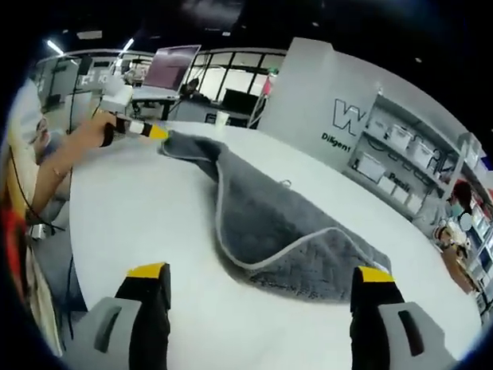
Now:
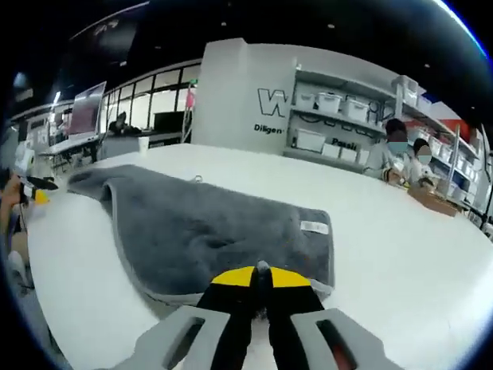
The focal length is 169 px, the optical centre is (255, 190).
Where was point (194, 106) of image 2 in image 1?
[270, 95]
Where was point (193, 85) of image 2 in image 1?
[271, 74]
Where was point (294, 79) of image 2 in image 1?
[373, 102]
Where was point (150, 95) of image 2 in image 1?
[225, 69]
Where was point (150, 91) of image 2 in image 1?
[226, 66]
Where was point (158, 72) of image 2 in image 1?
[238, 51]
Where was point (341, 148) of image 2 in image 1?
[395, 186]
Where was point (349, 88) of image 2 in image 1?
[420, 128]
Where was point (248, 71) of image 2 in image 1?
[331, 78]
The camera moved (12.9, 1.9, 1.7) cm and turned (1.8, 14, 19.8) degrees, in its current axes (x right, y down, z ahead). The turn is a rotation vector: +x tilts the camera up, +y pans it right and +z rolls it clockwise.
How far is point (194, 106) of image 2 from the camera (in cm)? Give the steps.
Match in image 1: (270, 95)
Lens distortion: too large to triangulate
Estimated depth ≈ 263.2 cm
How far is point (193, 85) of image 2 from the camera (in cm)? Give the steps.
Match in image 1: (271, 74)
Lens distortion: too large to triangulate
Estimated depth ≈ 313.4 cm
